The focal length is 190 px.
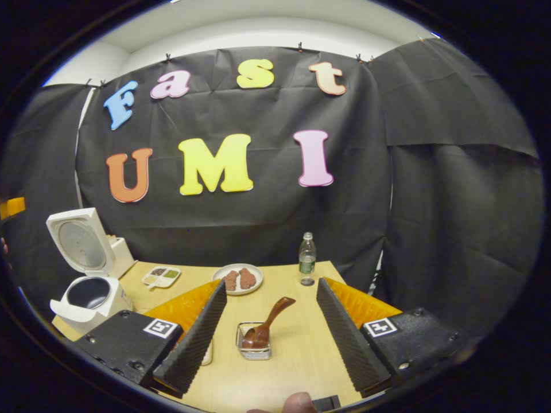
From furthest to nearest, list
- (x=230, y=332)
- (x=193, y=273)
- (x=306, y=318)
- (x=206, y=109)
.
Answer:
(x=206, y=109), (x=193, y=273), (x=306, y=318), (x=230, y=332)

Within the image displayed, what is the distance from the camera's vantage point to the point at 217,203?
0.84 m

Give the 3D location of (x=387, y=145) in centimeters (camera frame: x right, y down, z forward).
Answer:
(65.9, -40.7, 87.7)

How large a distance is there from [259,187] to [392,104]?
98.0 centimetres

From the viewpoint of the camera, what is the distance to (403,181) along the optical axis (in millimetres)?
798

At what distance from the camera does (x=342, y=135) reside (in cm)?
84.8

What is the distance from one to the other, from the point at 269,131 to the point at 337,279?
812mm

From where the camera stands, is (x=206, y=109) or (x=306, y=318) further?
(x=206, y=109)

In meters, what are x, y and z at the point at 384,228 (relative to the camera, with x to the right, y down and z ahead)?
(0.635, 0.143, 0.933)

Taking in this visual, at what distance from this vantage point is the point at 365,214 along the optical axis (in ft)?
3.00

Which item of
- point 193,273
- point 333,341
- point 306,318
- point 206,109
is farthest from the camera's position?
point 206,109

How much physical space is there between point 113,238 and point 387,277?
4.931 feet

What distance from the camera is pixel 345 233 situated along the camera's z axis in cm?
91.9

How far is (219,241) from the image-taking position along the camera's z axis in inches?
33.54

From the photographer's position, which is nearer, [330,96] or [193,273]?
[193,273]

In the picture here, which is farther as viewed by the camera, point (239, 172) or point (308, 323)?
point (239, 172)

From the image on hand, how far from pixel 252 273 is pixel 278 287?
13.9 cm

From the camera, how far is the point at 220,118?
0.80 meters

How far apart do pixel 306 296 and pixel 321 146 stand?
756mm

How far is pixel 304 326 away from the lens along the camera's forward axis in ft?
1.34

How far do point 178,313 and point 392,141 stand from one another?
45.45 inches

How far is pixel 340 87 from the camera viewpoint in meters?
0.84

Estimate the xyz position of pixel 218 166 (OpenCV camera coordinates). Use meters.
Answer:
(-0.271, -0.220, 0.832)
